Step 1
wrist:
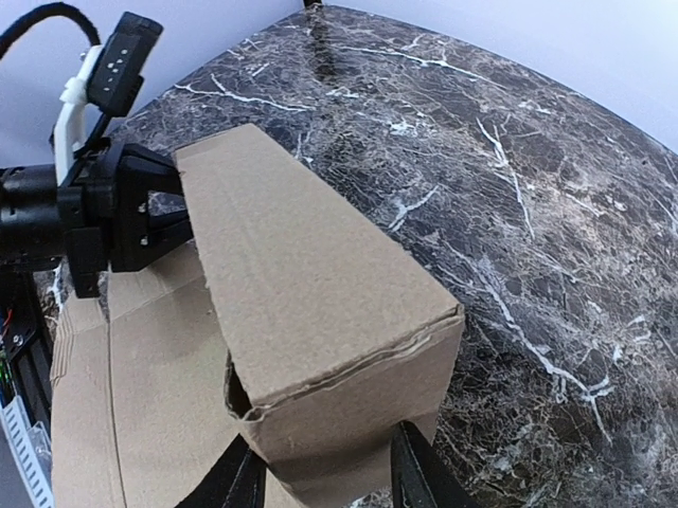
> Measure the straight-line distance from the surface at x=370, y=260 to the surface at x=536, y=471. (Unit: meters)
0.242 metres.
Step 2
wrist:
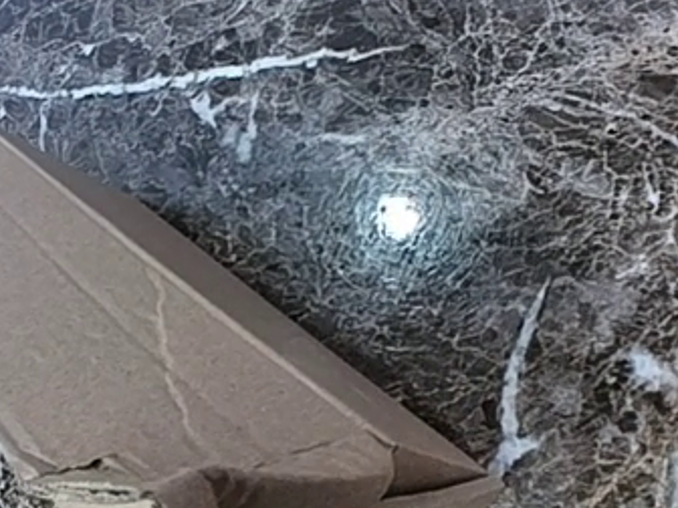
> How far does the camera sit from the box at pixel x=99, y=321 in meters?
0.135 metres.
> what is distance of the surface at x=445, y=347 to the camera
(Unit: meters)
0.205 metres.
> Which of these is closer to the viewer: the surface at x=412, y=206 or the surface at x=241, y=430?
The surface at x=241, y=430.
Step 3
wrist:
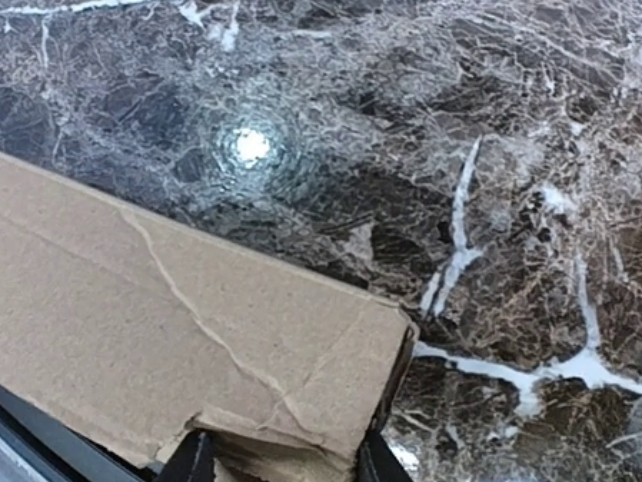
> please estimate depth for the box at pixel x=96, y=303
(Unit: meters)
0.100 metres.
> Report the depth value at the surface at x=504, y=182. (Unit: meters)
0.183 metres.
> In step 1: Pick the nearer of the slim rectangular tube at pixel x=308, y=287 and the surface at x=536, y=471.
The slim rectangular tube at pixel x=308, y=287.
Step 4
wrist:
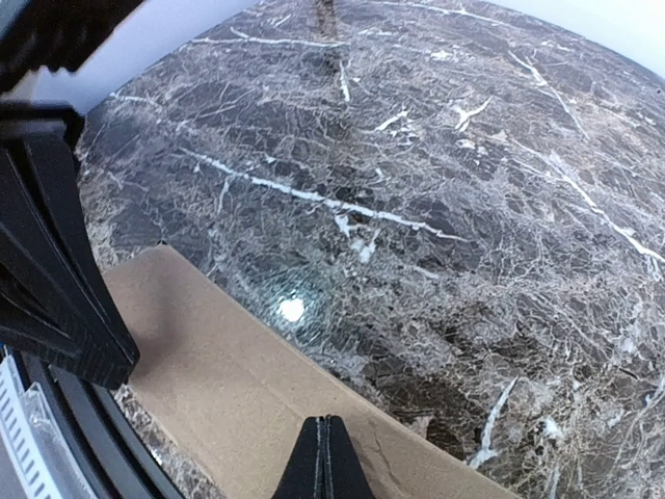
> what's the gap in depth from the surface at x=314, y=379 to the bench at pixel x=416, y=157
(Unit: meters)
0.169 metres.
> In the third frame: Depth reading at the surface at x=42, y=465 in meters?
0.218 metres.
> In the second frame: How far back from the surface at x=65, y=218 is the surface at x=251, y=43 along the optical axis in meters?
0.105 metres.
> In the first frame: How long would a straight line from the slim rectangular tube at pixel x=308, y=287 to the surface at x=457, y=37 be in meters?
0.581 metres.
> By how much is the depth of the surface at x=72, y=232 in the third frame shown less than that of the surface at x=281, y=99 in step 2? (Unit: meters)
0.145 metres.
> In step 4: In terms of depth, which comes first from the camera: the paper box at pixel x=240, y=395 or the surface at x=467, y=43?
The paper box at pixel x=240, y=395.
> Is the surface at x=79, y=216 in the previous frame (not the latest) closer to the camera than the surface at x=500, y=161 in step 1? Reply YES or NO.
YES.
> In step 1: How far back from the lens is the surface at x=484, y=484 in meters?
0.209 metres.
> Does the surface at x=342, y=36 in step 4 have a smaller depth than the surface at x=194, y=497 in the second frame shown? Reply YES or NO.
NO.
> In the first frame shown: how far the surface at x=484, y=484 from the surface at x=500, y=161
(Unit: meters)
0.310 metres.
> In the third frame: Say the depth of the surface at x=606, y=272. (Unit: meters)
0.170 metres.
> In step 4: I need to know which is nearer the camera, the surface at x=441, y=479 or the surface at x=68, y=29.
The surface at x=68, y=29.
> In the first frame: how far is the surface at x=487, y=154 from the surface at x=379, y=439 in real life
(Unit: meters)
0.349 metres.
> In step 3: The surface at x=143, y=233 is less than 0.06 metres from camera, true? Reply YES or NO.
NO.
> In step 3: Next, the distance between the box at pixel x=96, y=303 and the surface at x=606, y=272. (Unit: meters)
0.175 metres.
